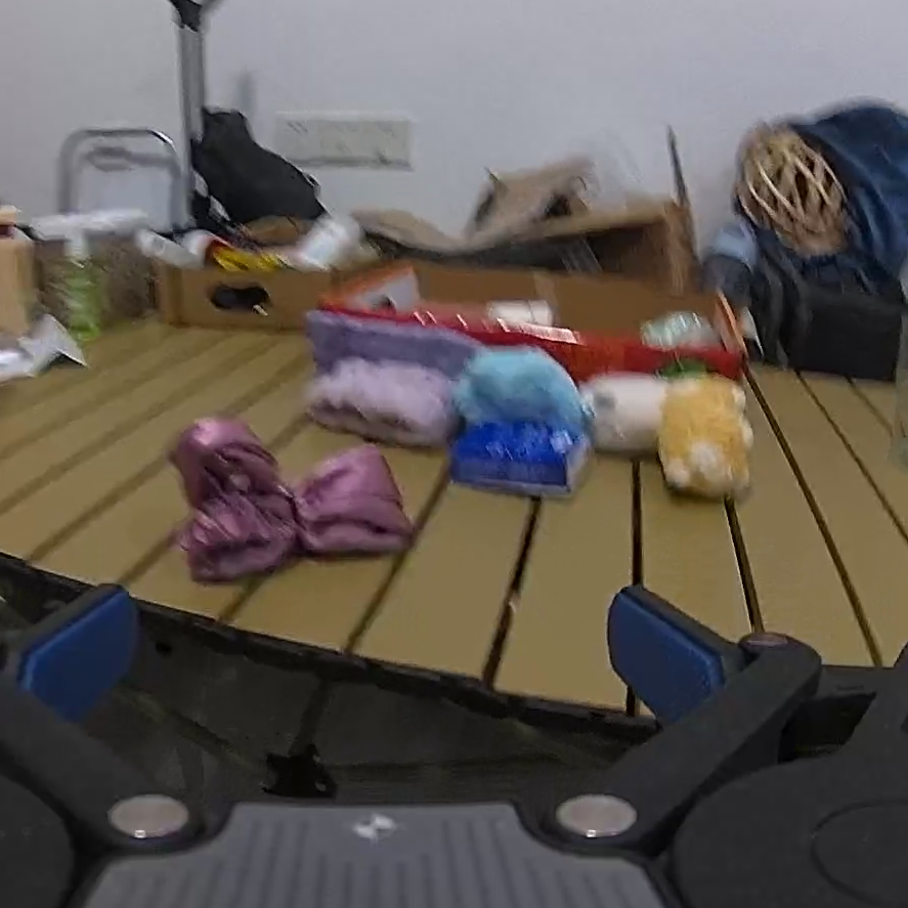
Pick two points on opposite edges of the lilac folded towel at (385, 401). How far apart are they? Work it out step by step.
True size ≈ 10.6 cm
Opposite edges: (307, 389), (454, 412)
Size in the image = √((454 − 307)² + (412 − 389)²) = 149 px
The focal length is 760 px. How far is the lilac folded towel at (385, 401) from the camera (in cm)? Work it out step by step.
Distance from the camera = focal length × true size / size in the image = 760 × 10.6 / 149 = 54.1 cm
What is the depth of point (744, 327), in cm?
77.5
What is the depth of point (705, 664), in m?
0.093
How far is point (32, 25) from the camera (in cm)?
140.2
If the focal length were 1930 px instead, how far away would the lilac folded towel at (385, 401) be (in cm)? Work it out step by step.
Distance from the camera = focal length × true size / size in the image = 1930 × 10.6 / 149 = 137.3 cm
